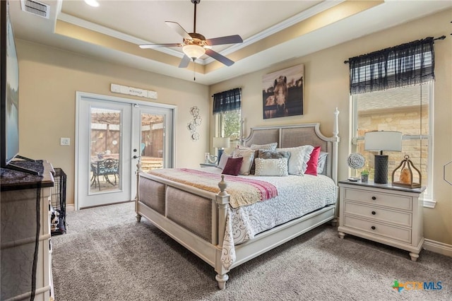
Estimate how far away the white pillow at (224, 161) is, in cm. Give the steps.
Edges: (227, 153), (219, 168)
True size ≈ 27.4 cm
Size in the image = √((227 - 219)² + (168 - 153)²) = 17 px
Focal length ≈ 220 px
Depth = focal length · true size / size in the image = 220 · 27.4 / 17 = 354.6 cm
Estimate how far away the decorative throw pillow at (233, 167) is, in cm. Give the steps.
Edges: (221, 173), (242, 157)
True size ≈ 37.2 cm
Size in the image = √((242 - 221)² + (173 - 157)²) = 26 px
Depth = focal length · true size / size in the image = 220 · 37.2 / 26 = 314.8 cm
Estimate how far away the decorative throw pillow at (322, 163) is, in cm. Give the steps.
Edges: (324, 152), (319, 174)
True size ≈ 34.5 cm
Size in the image = √((324 - 319)² + (174 - 152)²) = 23 px
Depth = focal length · true size / size in the image = 220 · 34.5 / 23 = 330.0 cm
